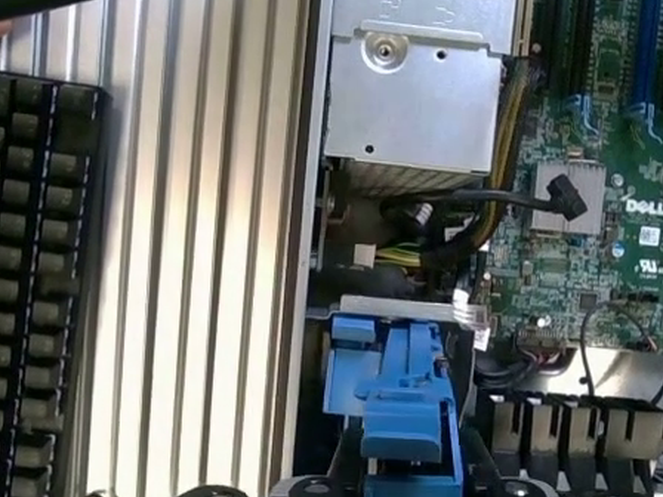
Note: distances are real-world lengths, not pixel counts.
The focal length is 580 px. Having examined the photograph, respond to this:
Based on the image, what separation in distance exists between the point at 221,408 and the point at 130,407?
60 millimetres

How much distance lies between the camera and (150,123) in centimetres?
38.4

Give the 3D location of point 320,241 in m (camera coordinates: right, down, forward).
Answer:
(-0.004, -0.002, 0.235)

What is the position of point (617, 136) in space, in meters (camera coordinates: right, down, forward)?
(0.183, -0.072, 0.366)

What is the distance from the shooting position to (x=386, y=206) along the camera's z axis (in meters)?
0.302

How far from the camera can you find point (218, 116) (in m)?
0.384

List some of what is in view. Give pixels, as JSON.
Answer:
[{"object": "claw-held disk", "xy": [409, 474]}]

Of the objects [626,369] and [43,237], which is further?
[626,369]

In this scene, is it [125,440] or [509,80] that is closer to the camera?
[509,80]

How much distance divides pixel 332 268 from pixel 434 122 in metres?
0.080

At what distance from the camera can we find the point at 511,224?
14.42 inches

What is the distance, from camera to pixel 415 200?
0.286 metres

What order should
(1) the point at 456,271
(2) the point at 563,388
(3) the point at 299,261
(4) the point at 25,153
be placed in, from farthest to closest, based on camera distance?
(2) the point at 563,388, (4) the point at 25,153, (1) the point at 456,271, (3) the point at 299,261

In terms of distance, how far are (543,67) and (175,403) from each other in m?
0.318

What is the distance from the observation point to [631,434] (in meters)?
0.292

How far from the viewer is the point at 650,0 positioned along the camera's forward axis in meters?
0.356

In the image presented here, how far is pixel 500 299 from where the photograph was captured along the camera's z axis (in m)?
0.368

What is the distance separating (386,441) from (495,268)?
10.58 inches
